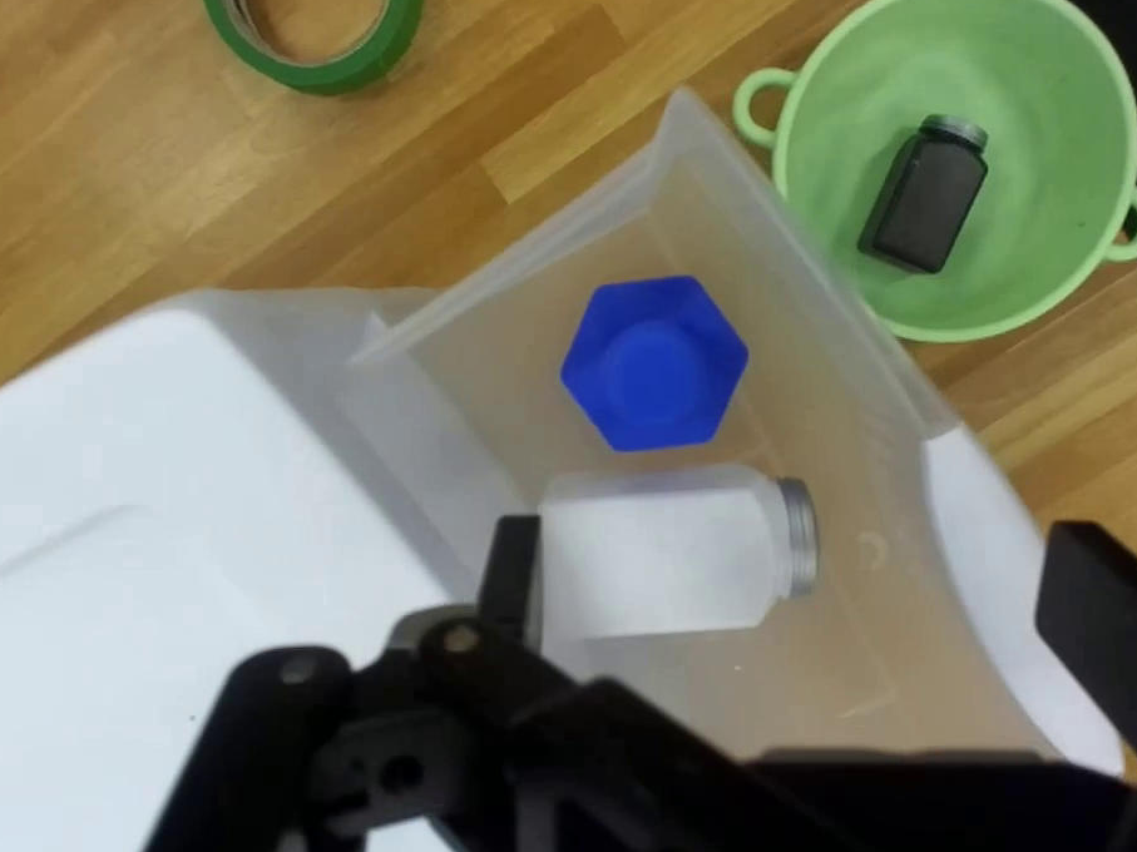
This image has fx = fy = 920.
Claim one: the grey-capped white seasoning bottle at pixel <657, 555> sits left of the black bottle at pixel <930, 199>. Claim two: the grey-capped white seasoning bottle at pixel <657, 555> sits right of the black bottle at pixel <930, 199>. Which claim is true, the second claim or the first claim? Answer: The first claim.
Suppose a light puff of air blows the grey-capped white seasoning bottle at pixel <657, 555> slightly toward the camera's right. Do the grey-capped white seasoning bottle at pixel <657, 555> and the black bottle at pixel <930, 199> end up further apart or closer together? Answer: Closer together.
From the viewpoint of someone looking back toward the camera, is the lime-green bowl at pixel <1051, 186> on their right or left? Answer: Left.
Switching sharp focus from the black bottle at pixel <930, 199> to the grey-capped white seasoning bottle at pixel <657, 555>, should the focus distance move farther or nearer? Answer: Nearer.
